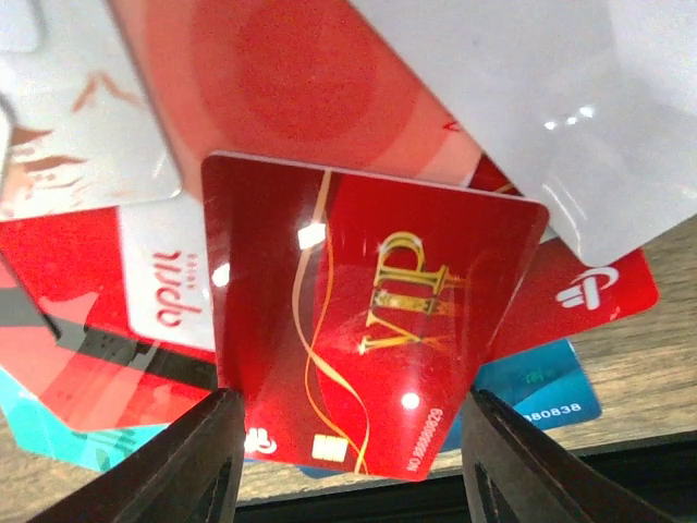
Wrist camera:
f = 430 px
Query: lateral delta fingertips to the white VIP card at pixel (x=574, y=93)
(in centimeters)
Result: 2.9 cm to the right.
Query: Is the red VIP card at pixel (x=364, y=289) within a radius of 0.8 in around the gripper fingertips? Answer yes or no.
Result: No.
